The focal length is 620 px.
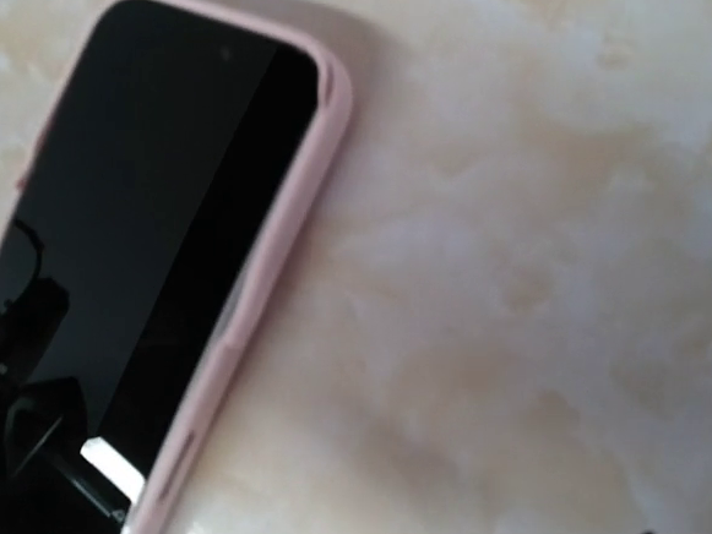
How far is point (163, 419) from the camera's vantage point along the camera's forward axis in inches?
5.09

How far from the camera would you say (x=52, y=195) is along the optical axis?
0.145 meters

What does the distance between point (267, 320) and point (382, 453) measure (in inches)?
1.51

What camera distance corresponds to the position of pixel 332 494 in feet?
0.426

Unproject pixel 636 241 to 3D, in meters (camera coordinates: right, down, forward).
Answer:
(0.054, -0.005, 0.115)

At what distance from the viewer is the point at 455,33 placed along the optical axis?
12.9 cm

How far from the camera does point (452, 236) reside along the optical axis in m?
0.126

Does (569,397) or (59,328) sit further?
(59,328)

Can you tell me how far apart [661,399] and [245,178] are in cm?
9.3

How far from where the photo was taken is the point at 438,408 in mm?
125

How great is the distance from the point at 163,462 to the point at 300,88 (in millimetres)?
84

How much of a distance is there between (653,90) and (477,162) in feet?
0.128

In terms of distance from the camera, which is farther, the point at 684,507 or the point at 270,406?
the point at 270,406

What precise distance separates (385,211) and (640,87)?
5.8 cm

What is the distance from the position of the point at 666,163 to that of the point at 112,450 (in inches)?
5.23

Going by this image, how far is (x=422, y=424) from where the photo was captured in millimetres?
125

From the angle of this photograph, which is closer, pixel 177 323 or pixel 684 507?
pixel 684 507

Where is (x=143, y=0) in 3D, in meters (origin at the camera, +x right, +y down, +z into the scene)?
(-0.052, -0.065, 0.141)

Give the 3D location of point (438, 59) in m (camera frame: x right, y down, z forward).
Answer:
(0.018, -0.045, 0.130)

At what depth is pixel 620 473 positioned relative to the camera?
113mm

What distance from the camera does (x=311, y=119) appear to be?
0.123 m
